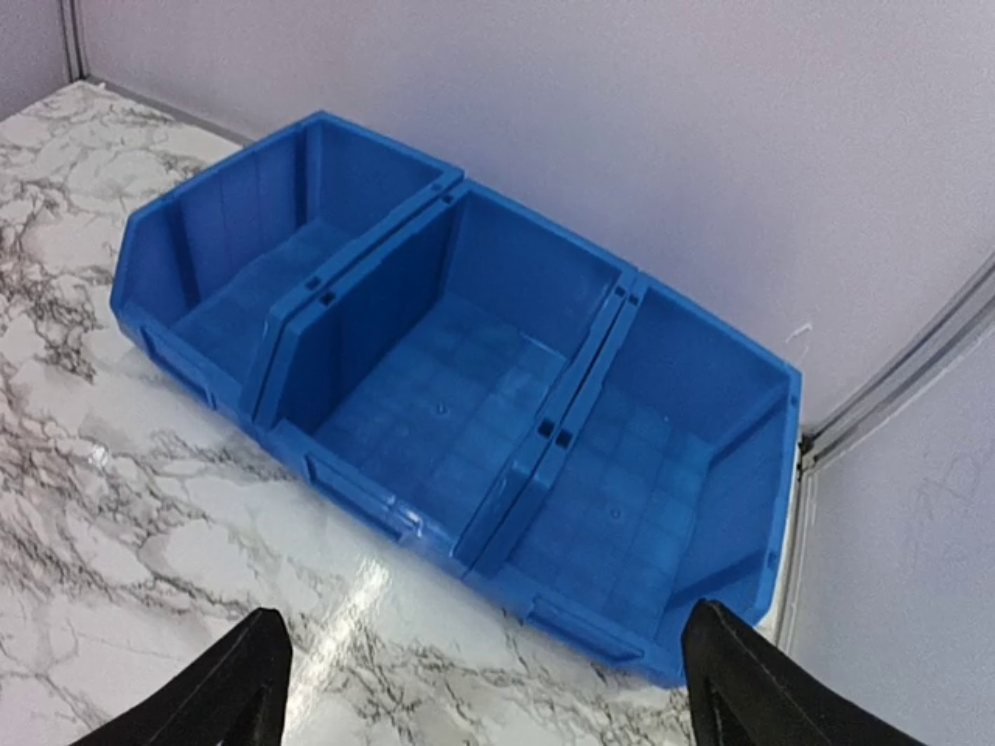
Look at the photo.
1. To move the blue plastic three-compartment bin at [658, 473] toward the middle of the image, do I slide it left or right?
left
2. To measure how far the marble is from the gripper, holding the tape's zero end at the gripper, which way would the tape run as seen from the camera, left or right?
left
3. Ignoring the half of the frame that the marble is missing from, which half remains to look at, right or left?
left
